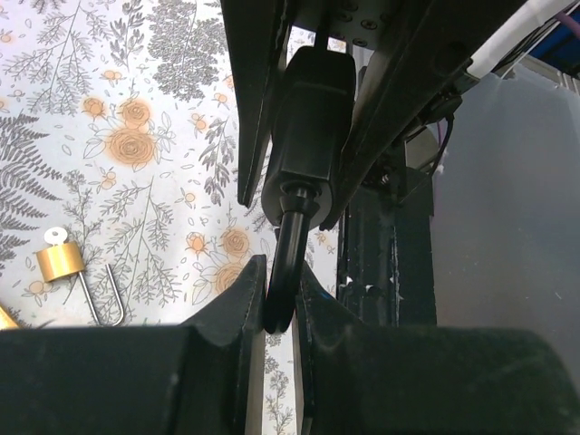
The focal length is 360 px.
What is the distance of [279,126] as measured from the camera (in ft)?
0.390

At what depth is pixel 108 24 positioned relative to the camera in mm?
394

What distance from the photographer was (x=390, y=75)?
0.323 ft

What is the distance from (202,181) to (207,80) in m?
0.133

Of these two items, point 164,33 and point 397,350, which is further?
point 164,33

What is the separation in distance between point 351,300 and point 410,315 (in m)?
0.076

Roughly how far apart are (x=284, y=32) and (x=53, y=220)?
0.928ft

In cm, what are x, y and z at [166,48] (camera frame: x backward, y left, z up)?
(-41.0, 13.6, 20.0)

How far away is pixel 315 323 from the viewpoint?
0.078 metres

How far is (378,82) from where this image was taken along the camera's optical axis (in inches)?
4.09

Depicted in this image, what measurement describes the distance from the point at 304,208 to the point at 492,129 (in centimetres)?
60.9

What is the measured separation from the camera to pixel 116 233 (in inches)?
12.56

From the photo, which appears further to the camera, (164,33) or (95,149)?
(164,33)

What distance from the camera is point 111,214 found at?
323 millimetres

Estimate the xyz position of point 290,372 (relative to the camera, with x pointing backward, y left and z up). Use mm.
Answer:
(-330, -7, -141)

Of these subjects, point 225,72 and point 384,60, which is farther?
point 225,72

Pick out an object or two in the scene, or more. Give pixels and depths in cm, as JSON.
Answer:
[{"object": "thin black stem", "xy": [288, 263], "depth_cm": 10.9}]

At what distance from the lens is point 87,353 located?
0.106 ft
